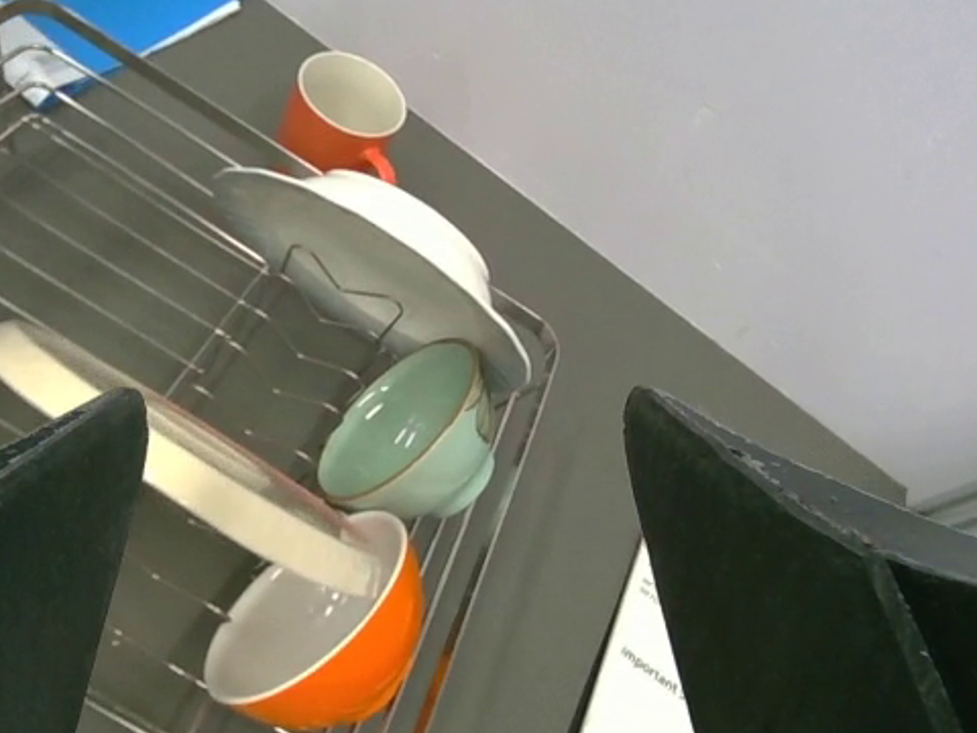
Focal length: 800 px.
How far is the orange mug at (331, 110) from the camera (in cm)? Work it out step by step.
True size ≈ 8.5 cm
Opposite edges: (290, 103), (404, 124)
Size in pixels = √((404 - 290)² + (124 - 103)²) = 116 px
Depth = focal length × true size / size in pixels = 800 × 8.5 / 116 = 58.6 cm
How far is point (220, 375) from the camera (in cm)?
52.3
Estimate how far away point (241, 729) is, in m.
0.417
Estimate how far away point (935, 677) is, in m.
0.063
